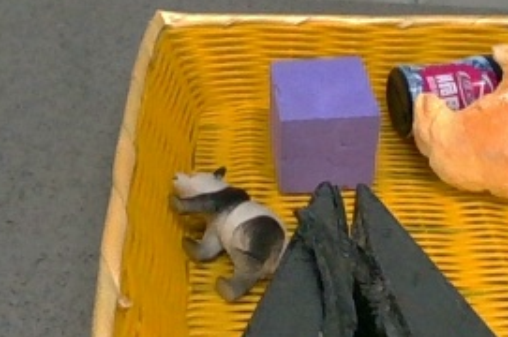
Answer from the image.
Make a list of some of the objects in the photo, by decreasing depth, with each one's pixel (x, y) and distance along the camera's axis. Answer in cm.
1. purple can: [463, 81]; 47.4 cm
2. purple cube: [325, 113]; 41.9 cm

